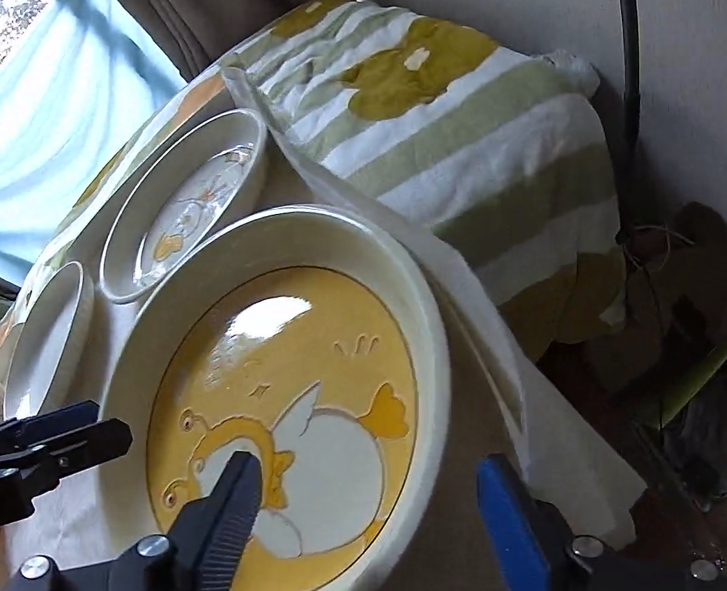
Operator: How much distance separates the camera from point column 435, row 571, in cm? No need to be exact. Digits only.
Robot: 13
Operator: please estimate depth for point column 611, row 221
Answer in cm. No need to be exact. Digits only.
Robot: 50
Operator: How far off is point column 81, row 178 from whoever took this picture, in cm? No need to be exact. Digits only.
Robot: 128
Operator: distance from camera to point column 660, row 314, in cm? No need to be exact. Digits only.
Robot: 58
